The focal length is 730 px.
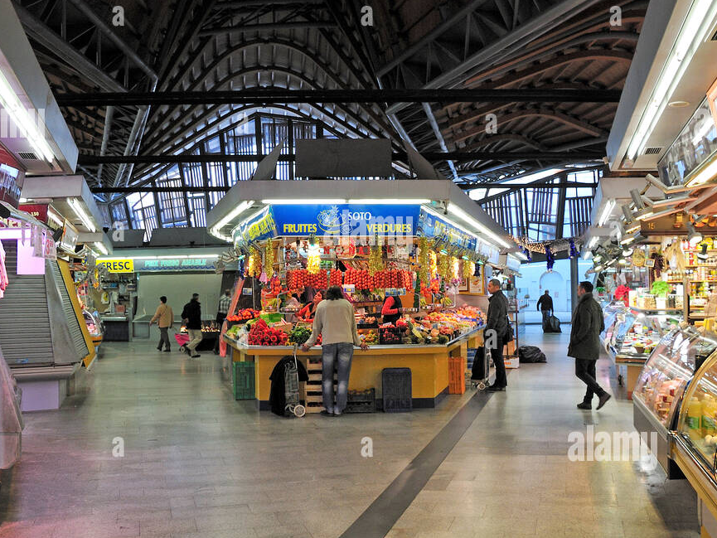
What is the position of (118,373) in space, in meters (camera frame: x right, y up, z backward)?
(-4.89, -2.13, -15.02)

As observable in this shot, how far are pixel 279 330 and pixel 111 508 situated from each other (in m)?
4.84

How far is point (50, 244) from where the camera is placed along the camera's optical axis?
31.2 feet

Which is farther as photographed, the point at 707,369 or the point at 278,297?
the point at 278,297

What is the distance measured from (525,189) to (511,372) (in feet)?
75.8

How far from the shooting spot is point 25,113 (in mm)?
6052

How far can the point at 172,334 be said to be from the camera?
26.8 meters

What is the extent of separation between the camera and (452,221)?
13.7m

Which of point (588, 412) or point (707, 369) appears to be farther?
point (588, 412)

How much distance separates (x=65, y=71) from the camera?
14284 millimetres

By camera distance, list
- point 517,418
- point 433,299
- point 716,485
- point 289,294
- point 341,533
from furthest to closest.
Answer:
point 433,299
point 289,294
point 517,418
point 341,533
point 716,485

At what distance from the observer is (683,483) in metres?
5.82

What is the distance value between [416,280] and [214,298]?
684 inches

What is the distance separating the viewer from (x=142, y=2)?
1371cm

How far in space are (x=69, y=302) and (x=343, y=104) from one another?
1349 centimetres

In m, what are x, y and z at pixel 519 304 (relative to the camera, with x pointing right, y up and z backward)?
(6.43, -1.42, -29.24)

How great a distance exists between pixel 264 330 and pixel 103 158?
14.6m

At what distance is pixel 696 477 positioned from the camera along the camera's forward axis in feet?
13.4

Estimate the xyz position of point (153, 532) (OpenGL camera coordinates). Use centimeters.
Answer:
(-130, -168, -469)

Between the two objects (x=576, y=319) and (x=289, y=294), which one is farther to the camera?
(x=289, y=294)

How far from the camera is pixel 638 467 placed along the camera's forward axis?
6.35 metres

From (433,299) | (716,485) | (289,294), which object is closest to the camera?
(716,485)

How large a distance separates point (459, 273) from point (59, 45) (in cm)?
971
